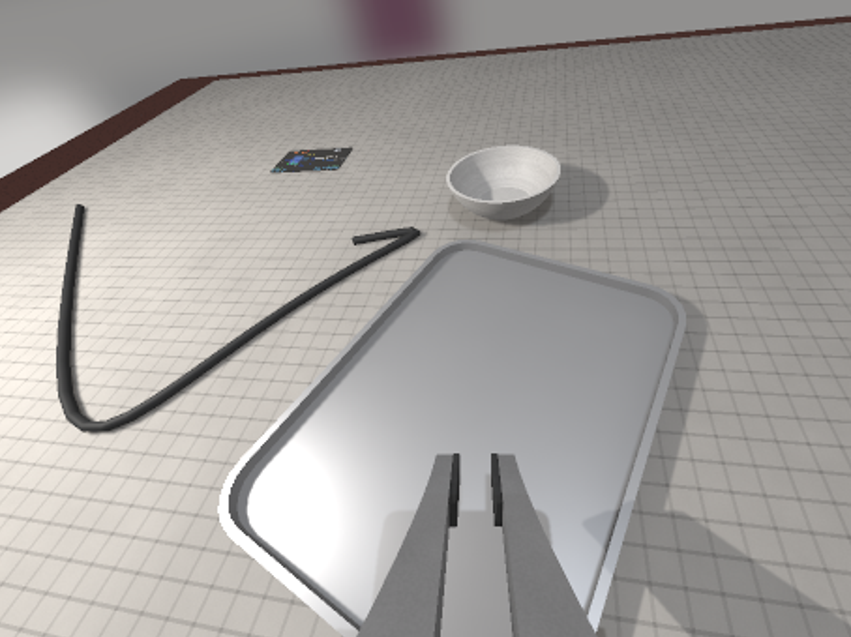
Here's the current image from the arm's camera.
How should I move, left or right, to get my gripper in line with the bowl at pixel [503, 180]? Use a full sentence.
To line up with the bowl at pixel [503, 180], the gripper must shift right.
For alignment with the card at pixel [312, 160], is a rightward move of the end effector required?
no
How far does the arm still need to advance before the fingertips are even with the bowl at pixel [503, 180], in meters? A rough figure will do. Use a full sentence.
The bowl at pixel [503, 180] lies ahead of the gripper tips, along the gripper axis, by 0.25 m.
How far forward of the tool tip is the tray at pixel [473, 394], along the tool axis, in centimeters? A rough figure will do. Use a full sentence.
The forward offset of the tray at pixel [473, 394] from the gripper's fingertips along the approach axis is 7 cm.
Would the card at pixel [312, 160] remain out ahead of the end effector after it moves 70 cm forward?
no
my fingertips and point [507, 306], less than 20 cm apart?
yes
